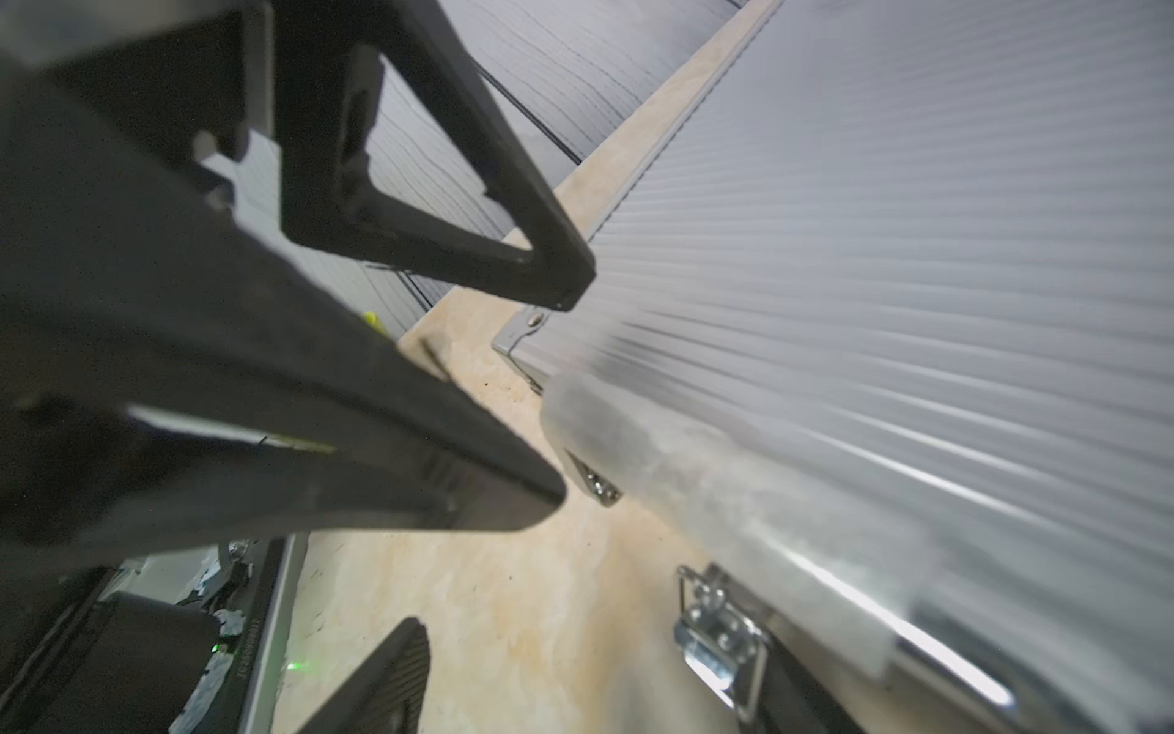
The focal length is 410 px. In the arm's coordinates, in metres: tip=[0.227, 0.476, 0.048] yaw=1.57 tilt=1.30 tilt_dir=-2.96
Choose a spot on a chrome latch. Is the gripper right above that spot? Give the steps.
Chrome latch: pixel (719, 638)
Spot straight below the gripper: (649, 662)
Error right in the picture ≈ 0.029 m
Error up in the picture ≈ -0.005 m (measured parallel to the ground, though from here the point appears above the landing spot)
Picture right, in the arm's axes = (cos(yaw), sin(yaw)) = (cos(1.57), sin(1.57)) = (0.001, 1.000)
Picture up, in the arm's axes = (-sin(yaw), cos(yaw)) = (-1.000, 0.001)
Move = error right × picture right + error up × picture up = 0.029 × (0.001, 1.000) + (-0.005) × (-1.000, 0.001) = (0.005, 0.029) m
New position = tip + move = (0.227, 0.476) + (0.005, 0.029) = (0.232, 0.505) m
Distance to move = √(0.005² + 0.029²) = 0.029 m
Lined up (within 0.02 m)? 0.029 ≥ 0.02, so no
